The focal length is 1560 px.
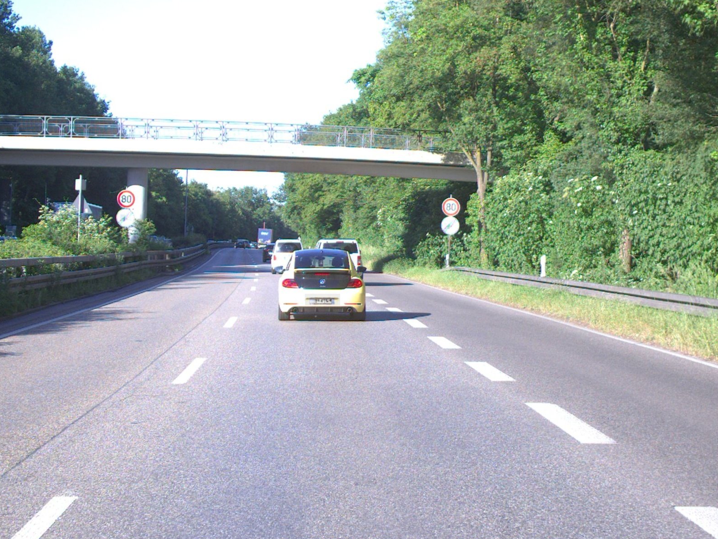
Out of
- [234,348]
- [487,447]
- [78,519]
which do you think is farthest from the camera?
[234,348]

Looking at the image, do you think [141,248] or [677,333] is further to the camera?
[141,248]

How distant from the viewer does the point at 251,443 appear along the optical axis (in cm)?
1251

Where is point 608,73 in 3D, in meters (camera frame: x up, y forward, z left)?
(5.15, 41.27, -6.61)

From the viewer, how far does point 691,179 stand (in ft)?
124

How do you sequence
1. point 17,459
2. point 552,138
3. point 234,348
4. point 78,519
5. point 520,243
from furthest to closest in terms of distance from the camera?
point 552,138
point 520,243
point 234,348
point 17,459
point 78,519

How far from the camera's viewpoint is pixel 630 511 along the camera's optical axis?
30.5ft

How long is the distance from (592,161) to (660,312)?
2972 cm

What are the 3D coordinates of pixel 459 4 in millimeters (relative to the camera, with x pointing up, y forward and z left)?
(10672, 63283, -4074)

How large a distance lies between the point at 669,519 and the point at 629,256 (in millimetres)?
33725

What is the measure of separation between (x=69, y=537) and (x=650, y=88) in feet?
113

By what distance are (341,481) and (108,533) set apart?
2375 millimetres

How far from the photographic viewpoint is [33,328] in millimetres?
28278

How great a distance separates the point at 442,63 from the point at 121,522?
5485 centimetres

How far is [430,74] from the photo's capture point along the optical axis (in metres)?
63.0

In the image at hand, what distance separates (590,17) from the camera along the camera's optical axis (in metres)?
41.4

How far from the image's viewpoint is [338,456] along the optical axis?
11692mm

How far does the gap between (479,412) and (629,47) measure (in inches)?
1096

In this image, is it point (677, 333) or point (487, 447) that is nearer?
point (487, 447)

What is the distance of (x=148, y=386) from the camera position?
17.5m

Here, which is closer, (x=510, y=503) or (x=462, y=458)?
(x=510, y=503)

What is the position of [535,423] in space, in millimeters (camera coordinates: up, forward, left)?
(-1378, 14030, -1588)

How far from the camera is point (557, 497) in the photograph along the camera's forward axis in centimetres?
976
